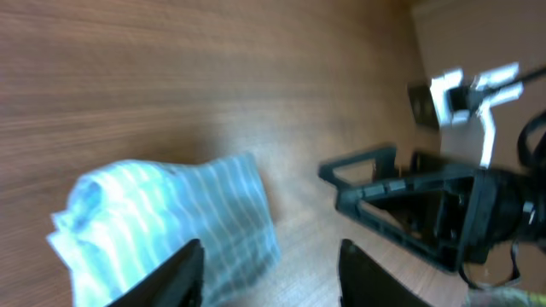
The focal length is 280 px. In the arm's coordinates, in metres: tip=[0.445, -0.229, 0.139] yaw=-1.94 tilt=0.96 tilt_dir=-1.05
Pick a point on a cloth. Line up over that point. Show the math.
Cloth: at (147, 205)
Where the gripper would land: (157, 237)
Offset right in the picture ≈ -0.009 m
Offset up in the picture ≈ 0.019 m
Picture right, in the arm's axes = (cos(yaw), sin(yaw)) = (cos(-1.94), sin(-1.94)) = (-0.361, -0.933)
Picture up, in the arm's axes = (-sin(yaw), cos(yaw)) = (0.933, -0.361)
Move = offset right × picture right + offset up × picture up = -0.009 × (-0.361, -0.933) + 0.019 × (0.933, -0.361) = (0.021, 0.002) m
Goal = tip + move = (0.445, -0.229) + (0.021, 0.002) = (0.466, -0.227) m
Length of the move = √(0.021² + 0.002²) = 0.021 m
Lined up before moving (within 0.02 m)? 0.021 ≥ 0.02, so no
